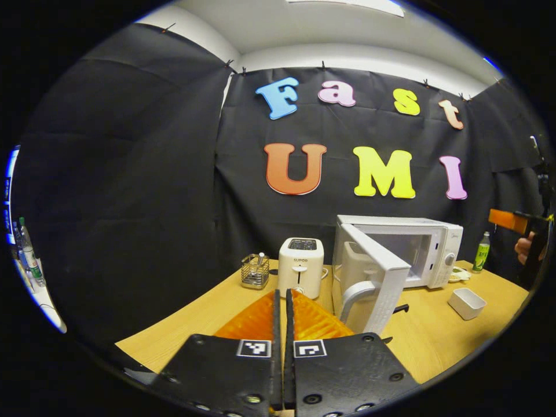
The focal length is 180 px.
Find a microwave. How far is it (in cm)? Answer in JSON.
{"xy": [414, 256], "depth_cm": 51.4}
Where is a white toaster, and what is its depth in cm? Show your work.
Pixel: (301, 251)
Edges: (278, 267), (322, 268)
Apparent size = sqrt((322 - 278)**2 + (268 - 267)**2) = 44 px
Real size ~ 11.5 cm
Depth = focal length * real size / apparent size = 180 * 11.5 / 44 = 47.0 cm
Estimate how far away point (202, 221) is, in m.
0.877
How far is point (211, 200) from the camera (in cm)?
92.2
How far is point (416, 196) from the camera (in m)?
0.811
